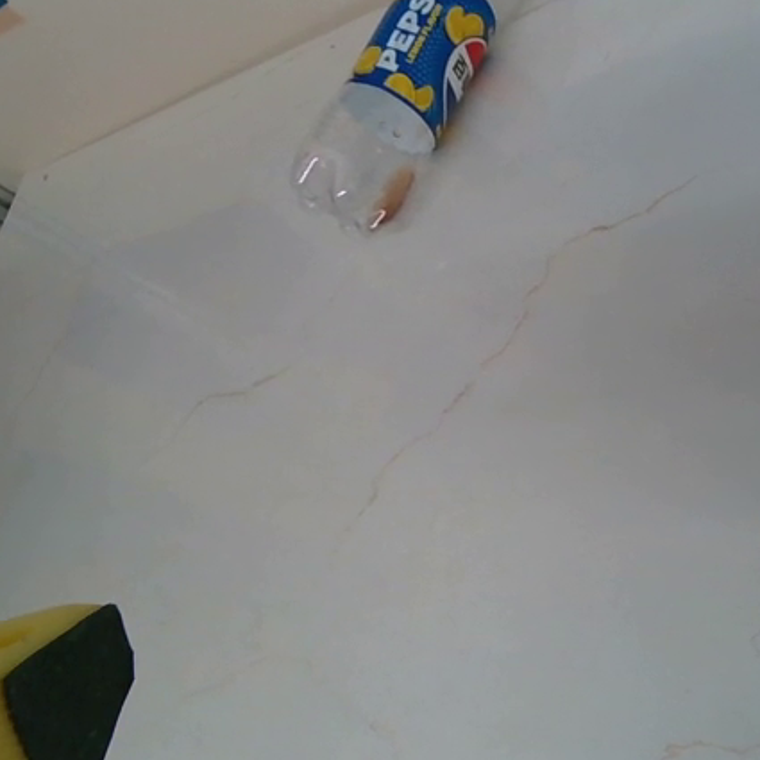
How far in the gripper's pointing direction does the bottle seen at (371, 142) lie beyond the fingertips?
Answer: 30.4 centimeters.
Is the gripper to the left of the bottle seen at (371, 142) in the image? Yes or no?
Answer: No.
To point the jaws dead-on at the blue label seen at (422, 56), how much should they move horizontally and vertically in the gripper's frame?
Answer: Left: 2.4 centimeters and up: 6.5 centimeters.
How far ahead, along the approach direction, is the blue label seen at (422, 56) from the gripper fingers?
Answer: 32.6 centimeters.
